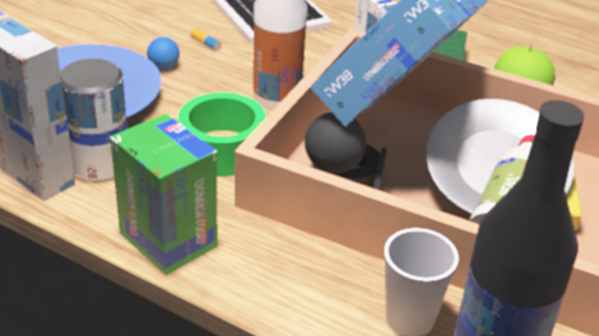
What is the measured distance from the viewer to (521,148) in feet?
2.966

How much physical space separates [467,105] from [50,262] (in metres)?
1.309

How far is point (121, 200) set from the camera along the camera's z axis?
34.17 inches

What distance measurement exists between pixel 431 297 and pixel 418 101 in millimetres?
397

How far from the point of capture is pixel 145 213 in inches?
32.95

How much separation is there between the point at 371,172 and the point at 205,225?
0.207m

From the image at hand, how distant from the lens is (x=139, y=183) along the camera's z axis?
32.35 inches

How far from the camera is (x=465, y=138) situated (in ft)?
3.189

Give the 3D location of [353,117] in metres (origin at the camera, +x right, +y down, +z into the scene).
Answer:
(0.056, -0.052, 0.890)

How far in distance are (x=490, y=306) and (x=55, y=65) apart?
48.0cm

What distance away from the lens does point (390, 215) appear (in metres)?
0.853

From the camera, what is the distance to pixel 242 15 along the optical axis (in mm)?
1244

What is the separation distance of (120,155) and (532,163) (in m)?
0.401

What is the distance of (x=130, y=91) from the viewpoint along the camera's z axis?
110.2 centimetres

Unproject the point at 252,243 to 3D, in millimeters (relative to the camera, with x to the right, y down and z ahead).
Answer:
(-47, 78, 902)

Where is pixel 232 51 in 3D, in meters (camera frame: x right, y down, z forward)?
(-0.092, -0.160, 1.199)

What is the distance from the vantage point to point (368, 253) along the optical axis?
0.895m
